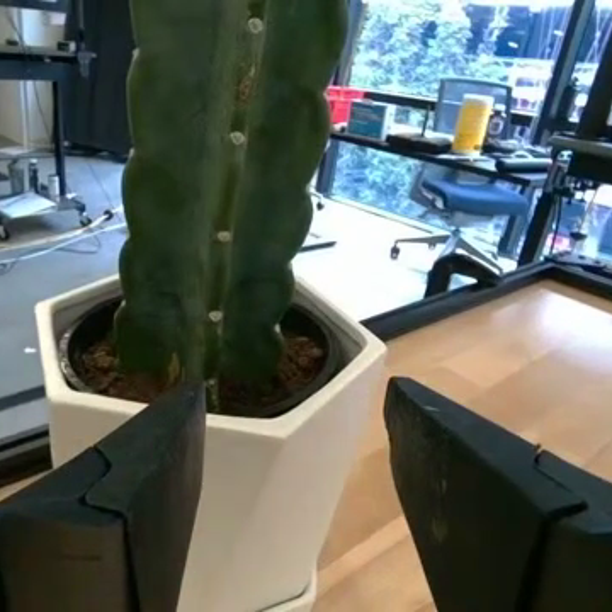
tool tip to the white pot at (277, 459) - 7 centimeters
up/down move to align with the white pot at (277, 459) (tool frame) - 5 centimeters down
